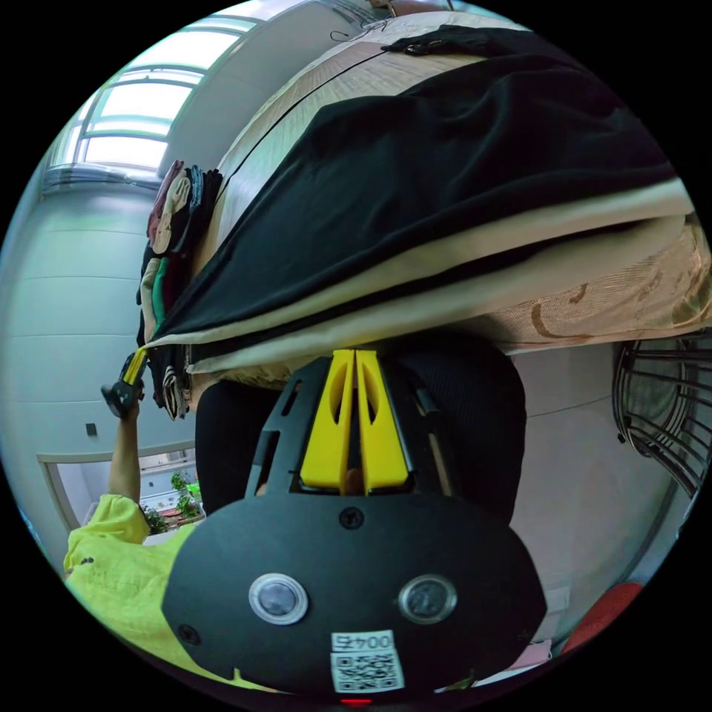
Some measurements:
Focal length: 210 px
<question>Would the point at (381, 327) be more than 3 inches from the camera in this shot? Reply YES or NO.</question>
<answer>YES</answer>
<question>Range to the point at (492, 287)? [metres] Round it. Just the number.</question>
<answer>0.11</answer>
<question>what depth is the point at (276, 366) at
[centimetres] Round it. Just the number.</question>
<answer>33</answer>
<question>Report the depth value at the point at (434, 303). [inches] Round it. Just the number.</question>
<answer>5</answer>
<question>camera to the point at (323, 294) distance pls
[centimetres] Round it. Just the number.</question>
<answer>18</answer>
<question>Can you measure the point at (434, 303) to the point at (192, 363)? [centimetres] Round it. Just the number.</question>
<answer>81</answer>
